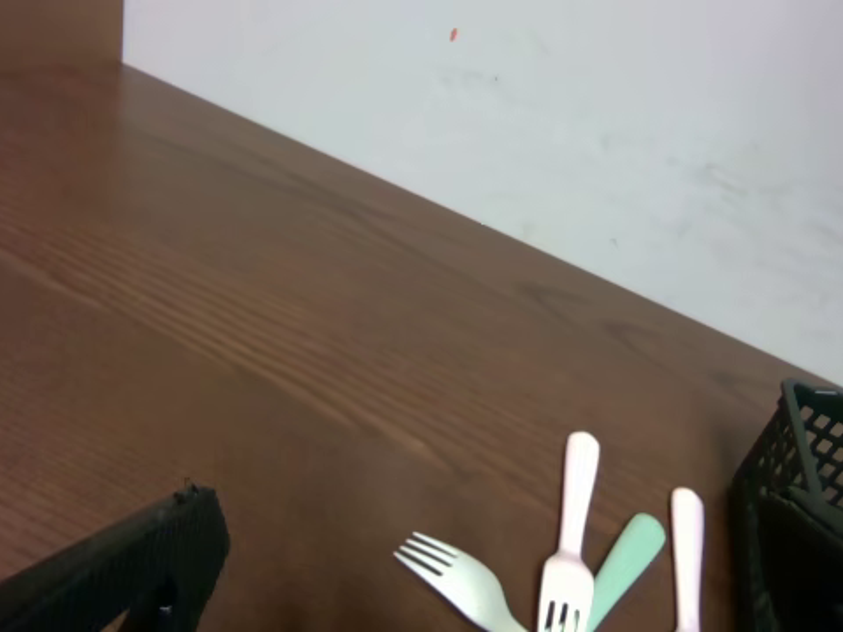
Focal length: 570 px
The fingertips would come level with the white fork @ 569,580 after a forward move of 138 mm.
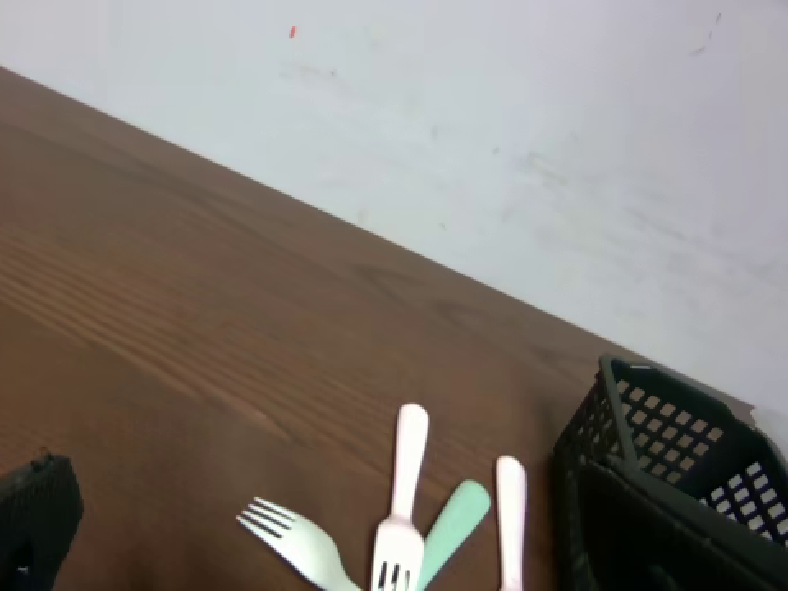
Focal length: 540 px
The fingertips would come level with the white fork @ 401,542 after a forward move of 138 mm.
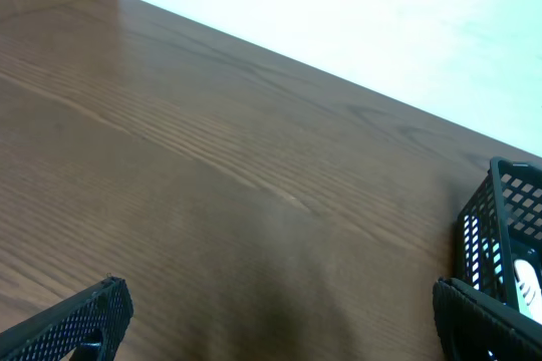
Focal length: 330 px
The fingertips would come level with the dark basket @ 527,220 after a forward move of 239 mm.
